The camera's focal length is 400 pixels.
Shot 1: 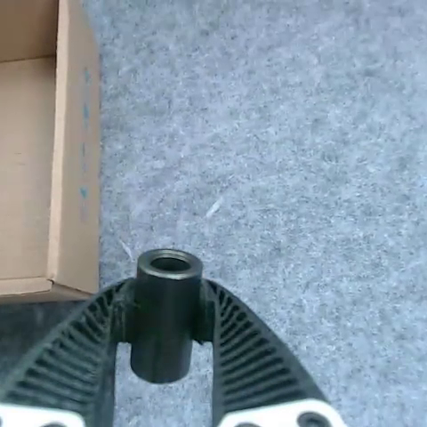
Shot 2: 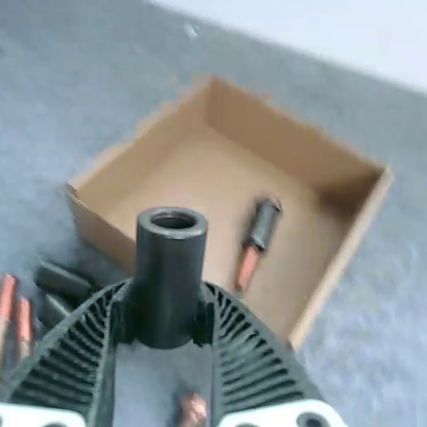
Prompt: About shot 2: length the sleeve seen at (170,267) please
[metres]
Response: 0.041 m

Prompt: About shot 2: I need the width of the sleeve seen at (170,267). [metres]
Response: 0.019 m

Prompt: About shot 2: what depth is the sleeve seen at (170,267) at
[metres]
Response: 0.105 m

